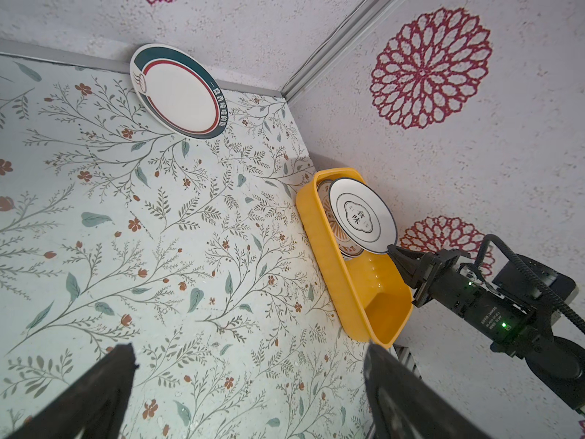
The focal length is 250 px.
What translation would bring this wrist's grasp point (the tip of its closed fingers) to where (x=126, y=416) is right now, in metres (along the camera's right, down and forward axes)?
(-0.155, 0.144, 0.138)

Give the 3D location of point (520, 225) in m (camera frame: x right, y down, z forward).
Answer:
(0.425, 0.010, 0.555)

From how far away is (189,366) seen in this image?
29.4 cm

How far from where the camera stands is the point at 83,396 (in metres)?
0.06

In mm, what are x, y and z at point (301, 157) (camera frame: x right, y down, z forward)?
(16, -152, 648)

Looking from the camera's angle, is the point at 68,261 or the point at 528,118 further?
the point at 528,118

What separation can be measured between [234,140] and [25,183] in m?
0.34

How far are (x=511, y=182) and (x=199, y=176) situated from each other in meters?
0.58

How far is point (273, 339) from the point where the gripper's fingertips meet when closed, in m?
0.34

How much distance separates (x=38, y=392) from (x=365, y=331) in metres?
0.48

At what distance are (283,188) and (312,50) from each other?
1.181 ft

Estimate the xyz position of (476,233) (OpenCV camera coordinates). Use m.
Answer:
(0.377, 0.027, 0.595)

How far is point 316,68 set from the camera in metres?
0.67

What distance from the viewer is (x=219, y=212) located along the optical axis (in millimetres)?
401

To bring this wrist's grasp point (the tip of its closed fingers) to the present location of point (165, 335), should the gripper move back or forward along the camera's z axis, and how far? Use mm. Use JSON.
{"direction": "forward", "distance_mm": 189}

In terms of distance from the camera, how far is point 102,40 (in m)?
0.33

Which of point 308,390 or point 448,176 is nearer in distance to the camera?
point 308,390

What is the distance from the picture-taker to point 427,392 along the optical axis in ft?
0.24

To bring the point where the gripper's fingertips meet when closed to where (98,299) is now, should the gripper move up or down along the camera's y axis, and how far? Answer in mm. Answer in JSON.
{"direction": "down", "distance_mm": 34}

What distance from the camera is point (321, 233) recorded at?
1.684 feet

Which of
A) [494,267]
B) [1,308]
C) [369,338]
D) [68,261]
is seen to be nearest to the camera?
[1,308]

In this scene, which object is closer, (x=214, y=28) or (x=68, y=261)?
(x=68, y=261)

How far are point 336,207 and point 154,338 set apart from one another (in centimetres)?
40.0

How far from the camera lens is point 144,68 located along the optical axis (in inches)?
14.49

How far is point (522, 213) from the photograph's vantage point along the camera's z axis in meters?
0.55

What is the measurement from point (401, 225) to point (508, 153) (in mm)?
229

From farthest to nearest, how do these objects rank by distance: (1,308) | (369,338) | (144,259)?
(369,338) → (144,259) → (1,308)
